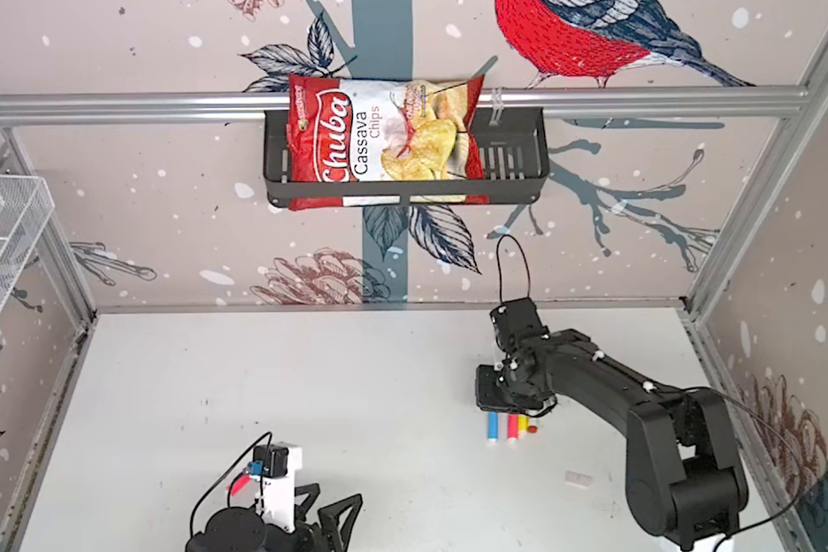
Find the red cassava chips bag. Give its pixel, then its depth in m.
(358, 144), 0.896 m
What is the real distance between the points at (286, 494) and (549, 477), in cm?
49.2
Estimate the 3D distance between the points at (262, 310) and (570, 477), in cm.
65.5
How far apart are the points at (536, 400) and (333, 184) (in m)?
0.44
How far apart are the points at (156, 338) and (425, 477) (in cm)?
56.8
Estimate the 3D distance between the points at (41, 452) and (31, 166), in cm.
47.2
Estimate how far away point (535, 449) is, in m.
1.03
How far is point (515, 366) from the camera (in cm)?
81.6
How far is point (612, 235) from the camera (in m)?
1.17
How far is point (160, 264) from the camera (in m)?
1.20
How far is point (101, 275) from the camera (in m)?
1.22
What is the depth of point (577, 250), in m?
1.19
